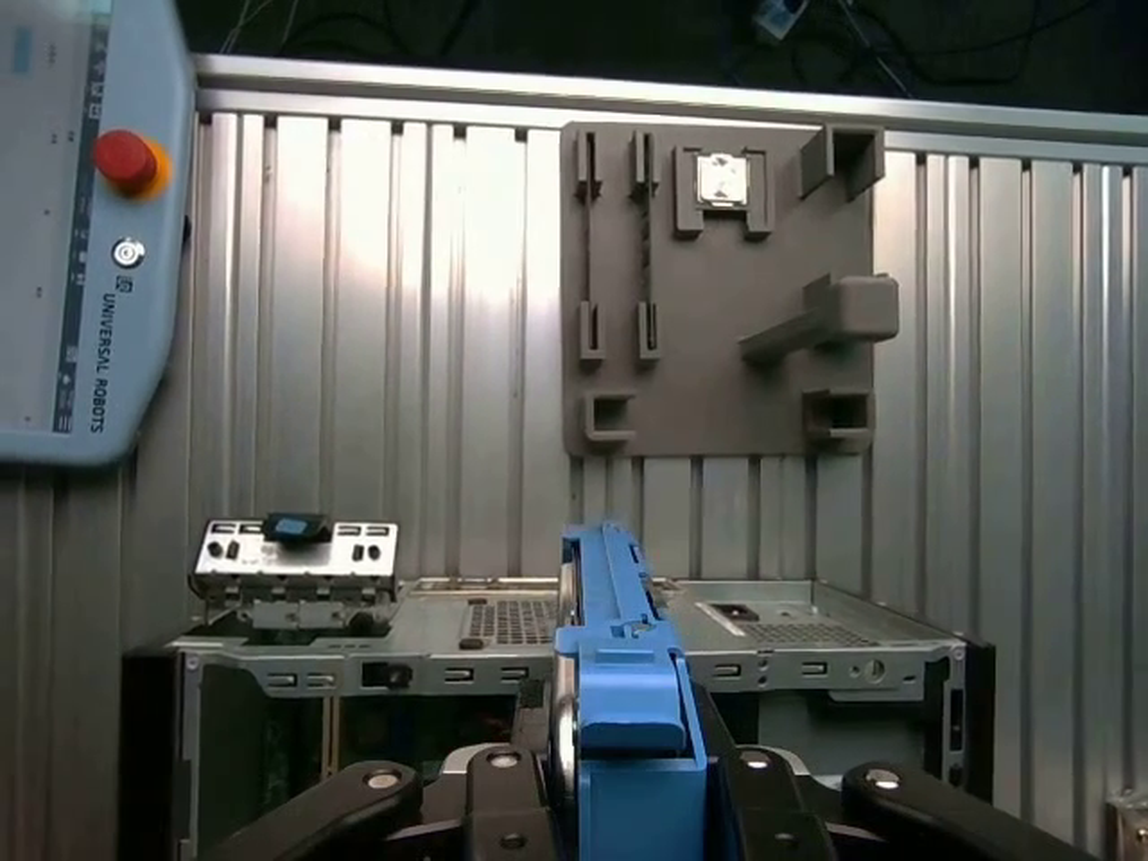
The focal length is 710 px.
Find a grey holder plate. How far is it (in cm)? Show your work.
Position in the image: (678, 277)
Edges: (729, 128), (729, 454)
Size in pixels = 454 - 128 = 326 px
Real size ≈ 21.6 cm
Depth = focal length * real size / size in pixels = 710 * 21.6 / 326 = 47.0 cm
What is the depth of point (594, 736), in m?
0.111
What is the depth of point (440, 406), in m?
0.457
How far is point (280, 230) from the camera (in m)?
0.449
